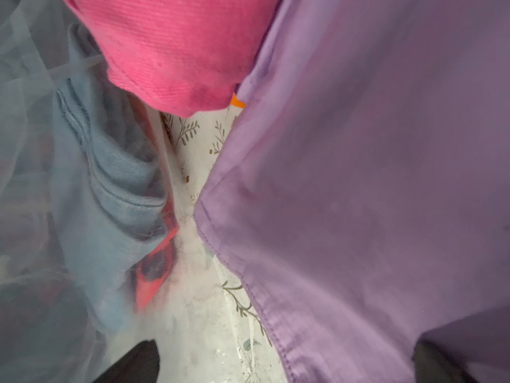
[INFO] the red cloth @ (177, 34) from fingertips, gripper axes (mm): left 43 / up 99 / forward 50
